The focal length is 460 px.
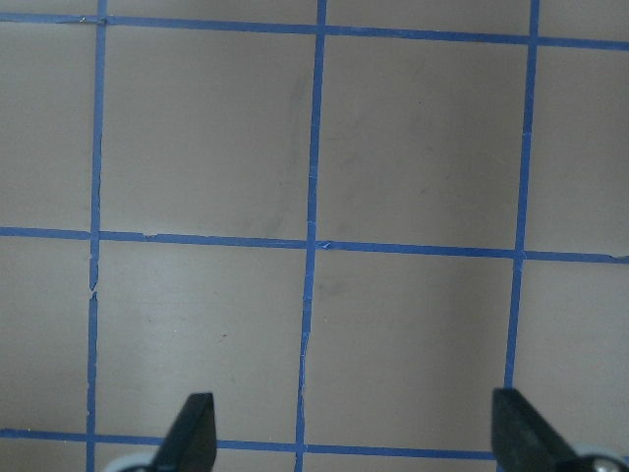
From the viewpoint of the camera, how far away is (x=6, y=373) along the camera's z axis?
0.522m

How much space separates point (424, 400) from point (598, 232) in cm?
27.6

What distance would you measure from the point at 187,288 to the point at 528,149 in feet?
1.363

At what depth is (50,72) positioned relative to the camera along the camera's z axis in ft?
1.653

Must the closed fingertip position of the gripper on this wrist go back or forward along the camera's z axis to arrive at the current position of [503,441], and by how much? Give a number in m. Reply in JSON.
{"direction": "back", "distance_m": 0.024}

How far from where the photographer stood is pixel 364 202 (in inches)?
20.27

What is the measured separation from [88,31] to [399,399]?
0.542m

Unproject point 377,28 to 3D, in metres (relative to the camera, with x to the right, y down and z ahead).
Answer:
(0.069, -0.231, 0.503)

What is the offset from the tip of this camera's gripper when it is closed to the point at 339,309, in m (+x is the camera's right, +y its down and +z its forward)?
(0.015, 0.024, 0.362)

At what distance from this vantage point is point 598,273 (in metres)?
0.520

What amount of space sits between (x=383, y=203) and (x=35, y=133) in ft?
1.302

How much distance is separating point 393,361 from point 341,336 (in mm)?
67

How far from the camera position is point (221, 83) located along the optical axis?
0.506m

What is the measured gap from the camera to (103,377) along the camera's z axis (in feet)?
1.718

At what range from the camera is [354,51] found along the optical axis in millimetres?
505

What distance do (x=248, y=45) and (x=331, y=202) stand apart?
0.642 ft

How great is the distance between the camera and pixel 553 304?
523mm

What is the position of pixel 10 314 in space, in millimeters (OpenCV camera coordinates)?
(-349, 87, 518)

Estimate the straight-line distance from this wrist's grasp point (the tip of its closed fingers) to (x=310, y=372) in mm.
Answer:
379

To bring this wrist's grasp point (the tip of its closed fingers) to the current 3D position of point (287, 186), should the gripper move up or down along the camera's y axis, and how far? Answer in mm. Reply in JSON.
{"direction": "up", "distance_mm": 115}

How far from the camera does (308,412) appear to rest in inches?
20.80

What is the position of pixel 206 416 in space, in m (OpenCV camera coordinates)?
(-0.032, 0.053, 0.136)
